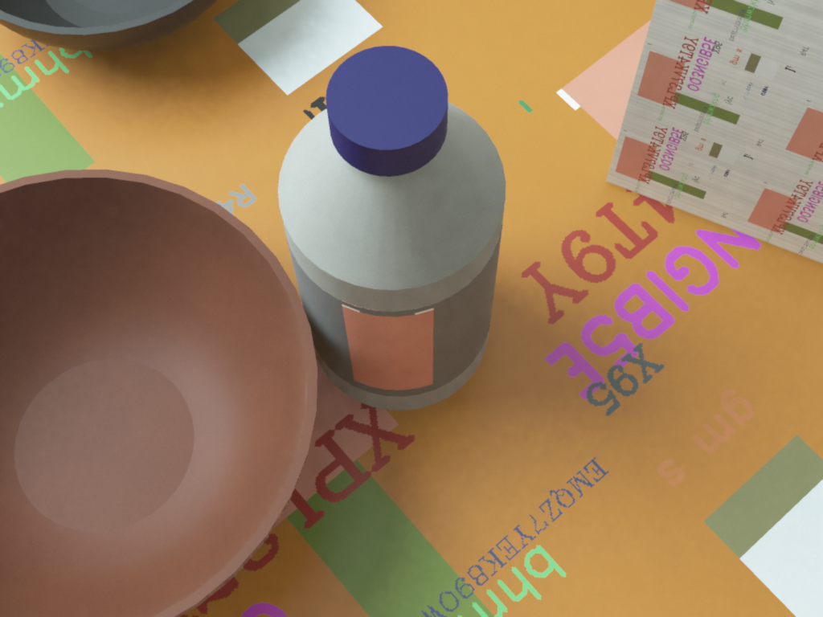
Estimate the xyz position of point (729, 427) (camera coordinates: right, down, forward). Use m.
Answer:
(0.109, 0.041, 0.416)

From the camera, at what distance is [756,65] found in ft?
1.181

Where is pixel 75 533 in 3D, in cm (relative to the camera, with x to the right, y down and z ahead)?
(-11.1, 7.4, 40.0)

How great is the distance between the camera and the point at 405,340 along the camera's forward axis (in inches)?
14.15

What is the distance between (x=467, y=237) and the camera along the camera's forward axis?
32.5 cm

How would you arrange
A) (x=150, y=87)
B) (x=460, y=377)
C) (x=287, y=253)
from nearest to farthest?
(x=460, y=377) → (x=287, y=253) → (x=150, y=87)

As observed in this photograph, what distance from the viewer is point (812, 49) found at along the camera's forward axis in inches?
13.54

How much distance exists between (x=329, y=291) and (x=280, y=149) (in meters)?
0.136

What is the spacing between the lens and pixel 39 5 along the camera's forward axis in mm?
480

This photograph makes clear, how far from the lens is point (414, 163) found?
0.300 metres

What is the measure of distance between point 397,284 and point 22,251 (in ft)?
0.512

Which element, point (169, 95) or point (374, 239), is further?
point (169, 95)

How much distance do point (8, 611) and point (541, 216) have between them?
0.227 metres

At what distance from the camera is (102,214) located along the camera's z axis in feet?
1.339

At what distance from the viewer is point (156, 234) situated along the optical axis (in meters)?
0.411

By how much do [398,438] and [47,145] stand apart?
7.01 inches

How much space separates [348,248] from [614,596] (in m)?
0.156

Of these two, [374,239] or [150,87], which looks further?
[150,87]

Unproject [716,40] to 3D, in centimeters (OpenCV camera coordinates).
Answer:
(9.0, -7.9, 35.8)

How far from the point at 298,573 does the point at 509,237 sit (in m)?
0.143

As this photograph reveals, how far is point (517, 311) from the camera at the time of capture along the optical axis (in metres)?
0.434

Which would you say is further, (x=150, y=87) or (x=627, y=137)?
(x=150, y=87)

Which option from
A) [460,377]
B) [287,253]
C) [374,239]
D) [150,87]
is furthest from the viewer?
[150,87]
